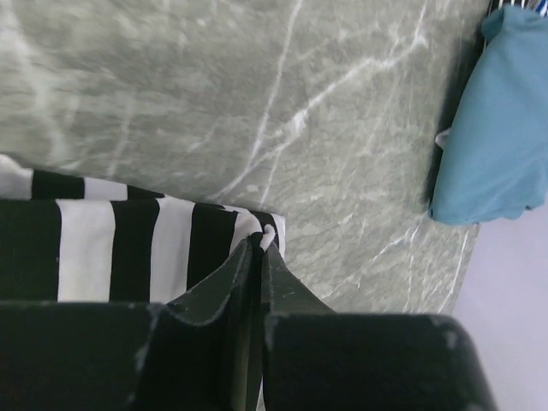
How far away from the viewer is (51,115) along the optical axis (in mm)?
147

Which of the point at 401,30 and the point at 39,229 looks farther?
the point at 401,30

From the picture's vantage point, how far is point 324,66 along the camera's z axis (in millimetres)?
226

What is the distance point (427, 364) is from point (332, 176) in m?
0.239

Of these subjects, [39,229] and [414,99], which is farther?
[414,99]

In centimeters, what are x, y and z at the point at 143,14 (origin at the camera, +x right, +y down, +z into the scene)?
(-6.1, -9.0, 15.5)

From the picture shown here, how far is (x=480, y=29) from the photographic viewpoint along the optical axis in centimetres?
32.3

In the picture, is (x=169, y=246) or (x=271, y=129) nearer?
(x=169, y=246)

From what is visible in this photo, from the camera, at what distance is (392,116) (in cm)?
28.5

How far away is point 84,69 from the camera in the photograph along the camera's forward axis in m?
0.149

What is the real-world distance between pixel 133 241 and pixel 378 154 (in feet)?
0.691

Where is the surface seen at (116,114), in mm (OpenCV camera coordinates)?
(-76, -45, 162)

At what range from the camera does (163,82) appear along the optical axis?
170 mm

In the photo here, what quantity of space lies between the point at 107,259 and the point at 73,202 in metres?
0.032

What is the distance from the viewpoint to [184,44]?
0.170 metres

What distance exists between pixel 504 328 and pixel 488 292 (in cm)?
5.4

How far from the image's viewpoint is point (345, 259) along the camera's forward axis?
0.308m

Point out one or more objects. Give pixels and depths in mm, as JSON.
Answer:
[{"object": "cloth", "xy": [128, 248], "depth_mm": 171}]
